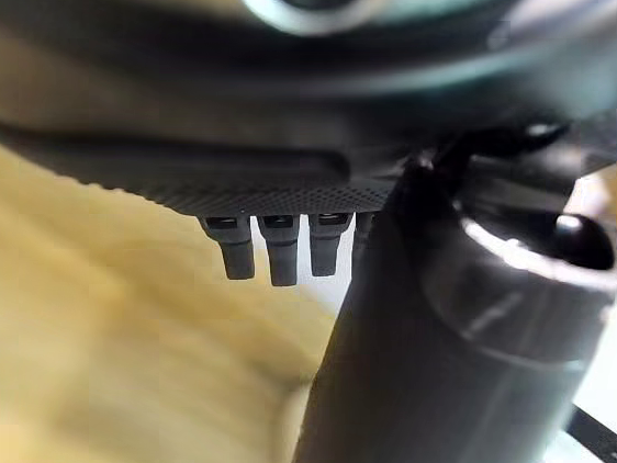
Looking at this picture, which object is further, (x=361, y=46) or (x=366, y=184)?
(x=366, y=184)

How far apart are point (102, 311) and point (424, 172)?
0.621 ft

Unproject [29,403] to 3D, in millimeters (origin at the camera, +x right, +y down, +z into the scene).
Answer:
(-113, 69, 133)

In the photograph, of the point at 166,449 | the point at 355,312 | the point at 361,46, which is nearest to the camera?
the point at 361,46

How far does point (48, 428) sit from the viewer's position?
0.434ft

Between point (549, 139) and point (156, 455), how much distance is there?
18.9 centimetres

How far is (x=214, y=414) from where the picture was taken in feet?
0.605

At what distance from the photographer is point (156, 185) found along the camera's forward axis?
0.224 ft

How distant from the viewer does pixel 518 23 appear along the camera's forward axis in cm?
4.4

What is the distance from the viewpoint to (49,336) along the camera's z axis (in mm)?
155

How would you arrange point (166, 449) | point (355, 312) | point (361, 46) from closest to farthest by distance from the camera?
point (361, 46)
point (355, 312)
point (166, 449)

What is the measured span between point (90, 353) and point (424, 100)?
0.607 ft

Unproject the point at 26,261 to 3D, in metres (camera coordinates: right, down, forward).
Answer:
(-0.140, 0.015, 0.168)

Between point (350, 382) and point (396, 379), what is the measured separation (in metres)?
0.012

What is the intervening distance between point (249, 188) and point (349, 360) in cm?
4.3

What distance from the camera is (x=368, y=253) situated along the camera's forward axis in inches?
2.65

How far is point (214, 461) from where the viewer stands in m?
0.167

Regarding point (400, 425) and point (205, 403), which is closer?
point (400, 425)

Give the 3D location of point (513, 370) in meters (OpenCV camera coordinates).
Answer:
(0.033, 0.023, 0.053)

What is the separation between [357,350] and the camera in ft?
0.224

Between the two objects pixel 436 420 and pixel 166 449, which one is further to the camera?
pixel 166 449

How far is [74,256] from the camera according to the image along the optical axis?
19.1 cm

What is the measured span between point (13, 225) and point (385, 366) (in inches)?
7.99
